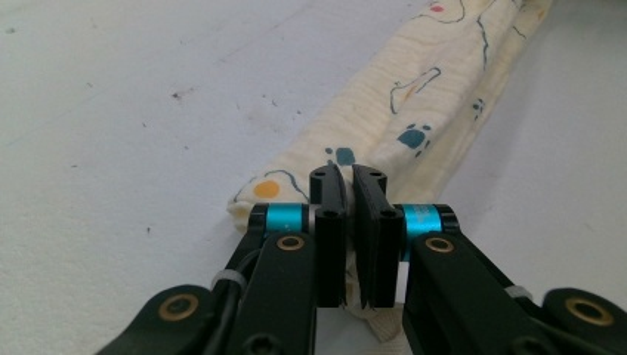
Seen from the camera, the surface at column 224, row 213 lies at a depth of 143 mm.
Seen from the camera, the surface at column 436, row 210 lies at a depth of 82 mm.
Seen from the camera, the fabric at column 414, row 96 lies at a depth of 161 mm.
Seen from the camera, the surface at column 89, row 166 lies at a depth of 159 mm.
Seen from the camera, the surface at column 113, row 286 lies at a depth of 122 mm.
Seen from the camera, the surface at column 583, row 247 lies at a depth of 135 mm.
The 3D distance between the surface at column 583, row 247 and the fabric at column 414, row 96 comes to 98 mm.
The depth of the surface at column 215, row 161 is 161 mm.
